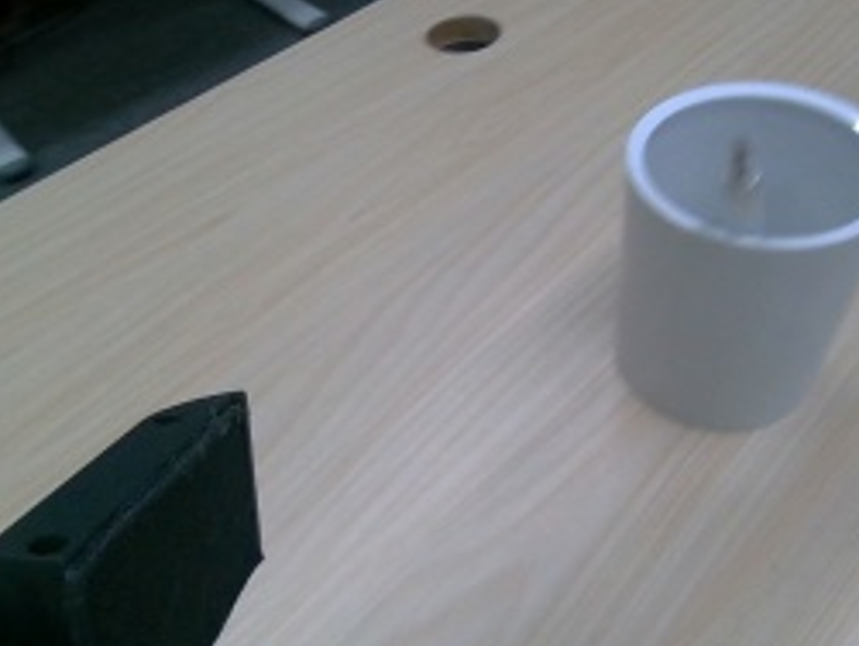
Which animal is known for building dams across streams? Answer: The beaver is known for building dams across streams.
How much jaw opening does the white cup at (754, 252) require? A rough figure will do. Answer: 0.08m
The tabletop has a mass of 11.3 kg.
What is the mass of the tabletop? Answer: 11.3 kg
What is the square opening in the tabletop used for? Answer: The opening in the tabletop is round rather than square, and its use is not shown.
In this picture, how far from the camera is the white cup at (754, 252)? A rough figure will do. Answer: 0.22m
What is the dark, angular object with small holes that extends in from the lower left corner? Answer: It appears to be a finger or jaw of the gripper.
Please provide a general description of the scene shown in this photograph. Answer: The photograph shows a light wooden tabletop viewed from above at an angle, with a pale cylindrical container standing on the right. A dark gripper part enters from the lower left, and a round hole is visible in the tabletop near the top. Beyond the edge of the table, a dark area can be seen in the upper left.
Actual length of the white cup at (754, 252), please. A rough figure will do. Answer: 0.13m
